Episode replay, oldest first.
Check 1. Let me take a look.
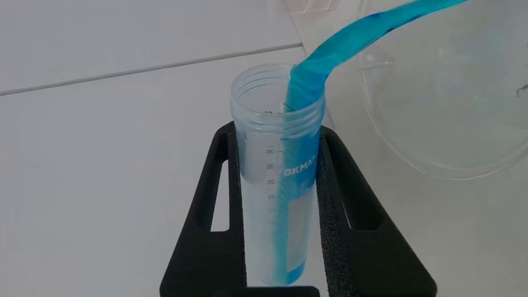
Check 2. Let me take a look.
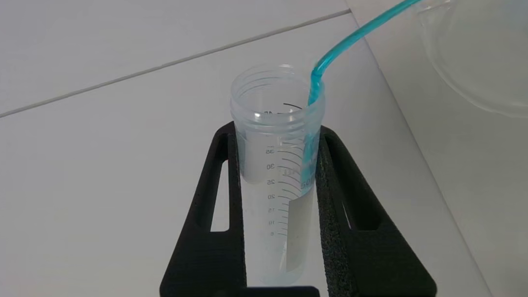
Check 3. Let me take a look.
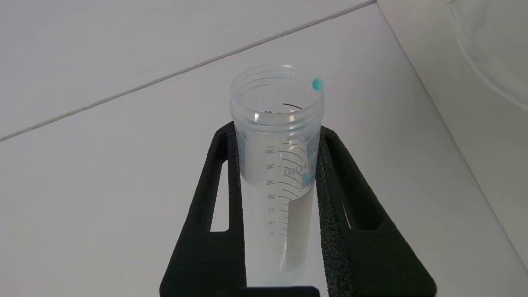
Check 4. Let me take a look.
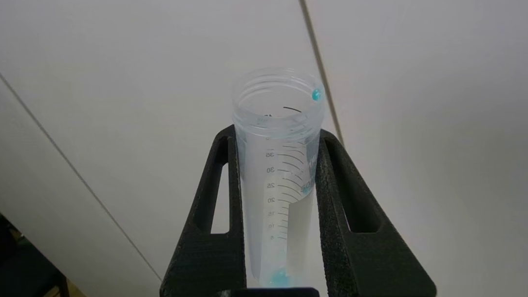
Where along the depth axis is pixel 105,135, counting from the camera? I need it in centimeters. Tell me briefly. 41.6 centimeters.
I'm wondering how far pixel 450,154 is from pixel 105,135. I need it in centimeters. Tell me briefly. 40.5 centimeters
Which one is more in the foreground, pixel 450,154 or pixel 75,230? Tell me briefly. It's pixel 450,154.
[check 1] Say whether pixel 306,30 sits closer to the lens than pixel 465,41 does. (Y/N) N
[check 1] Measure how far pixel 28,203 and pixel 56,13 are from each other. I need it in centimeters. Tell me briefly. Close to 24.3 centimeters.
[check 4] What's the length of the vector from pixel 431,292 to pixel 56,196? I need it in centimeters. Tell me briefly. I'd say 67.1 centimeters.
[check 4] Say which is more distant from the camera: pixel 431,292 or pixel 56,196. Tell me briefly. Pixel 56,196 lies farther out.
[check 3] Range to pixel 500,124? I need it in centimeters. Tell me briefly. Its depth is about 28.6 centimeters.
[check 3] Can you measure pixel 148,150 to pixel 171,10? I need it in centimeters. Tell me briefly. About 19.9 centimeters apart.
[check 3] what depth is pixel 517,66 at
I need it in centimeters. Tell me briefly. The camera is 24.5 centimeters from pixel 517,66.
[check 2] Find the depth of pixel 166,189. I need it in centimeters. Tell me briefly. Roughly 35.7 centimeters.
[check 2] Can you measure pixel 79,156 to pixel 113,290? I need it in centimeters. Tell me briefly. Close to 15.8 centimeters.
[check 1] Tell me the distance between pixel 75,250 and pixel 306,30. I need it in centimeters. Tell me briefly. About 37.4 centimeters apart.
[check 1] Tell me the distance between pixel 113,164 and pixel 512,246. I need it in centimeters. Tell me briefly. Estimated: 36.8 centimeters.
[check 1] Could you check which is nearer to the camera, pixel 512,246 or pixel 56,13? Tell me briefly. It's pixel 512,246.
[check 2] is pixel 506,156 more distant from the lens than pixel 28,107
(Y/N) N
